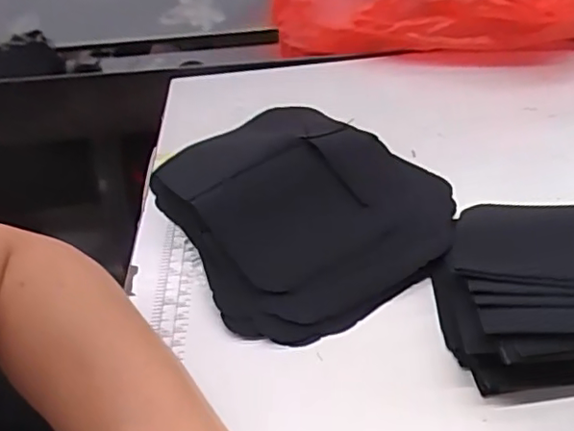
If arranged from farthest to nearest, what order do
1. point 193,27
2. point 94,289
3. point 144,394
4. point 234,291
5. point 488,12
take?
point 193,27
point 488,12
point 234,291
point 94,289
point 144,394

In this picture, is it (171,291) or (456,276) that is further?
(171,291)

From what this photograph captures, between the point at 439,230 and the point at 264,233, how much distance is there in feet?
0.374

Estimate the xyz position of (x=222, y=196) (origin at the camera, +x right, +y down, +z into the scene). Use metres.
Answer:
(-0.044, -0.013, 0.408)

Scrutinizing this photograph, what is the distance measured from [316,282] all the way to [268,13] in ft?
1.497

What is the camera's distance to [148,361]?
27.9 cm

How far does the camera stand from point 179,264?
0.399 meters

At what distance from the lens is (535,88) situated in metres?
0.511

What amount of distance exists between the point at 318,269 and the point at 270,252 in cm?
3.3

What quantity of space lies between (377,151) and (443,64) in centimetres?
17.7

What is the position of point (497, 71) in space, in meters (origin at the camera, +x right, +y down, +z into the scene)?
(0.193, -0.131, 0.550)

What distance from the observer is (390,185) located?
425 mm

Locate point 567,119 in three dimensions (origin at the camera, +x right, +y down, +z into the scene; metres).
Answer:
(0.228, -0.078, 0.488)

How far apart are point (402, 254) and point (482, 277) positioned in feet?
0.175

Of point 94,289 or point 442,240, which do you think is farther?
point 442,240

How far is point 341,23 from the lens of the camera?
58.5 cm

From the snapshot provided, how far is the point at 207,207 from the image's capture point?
0.403 m

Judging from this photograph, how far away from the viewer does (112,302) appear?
309mm

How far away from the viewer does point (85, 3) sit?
89.6 cm

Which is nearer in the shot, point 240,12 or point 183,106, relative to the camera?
point 183,106

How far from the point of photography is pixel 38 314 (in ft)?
0.966

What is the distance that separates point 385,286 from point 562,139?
9.20 inches

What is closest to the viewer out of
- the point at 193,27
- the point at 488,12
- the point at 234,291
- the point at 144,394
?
the point at 144,394
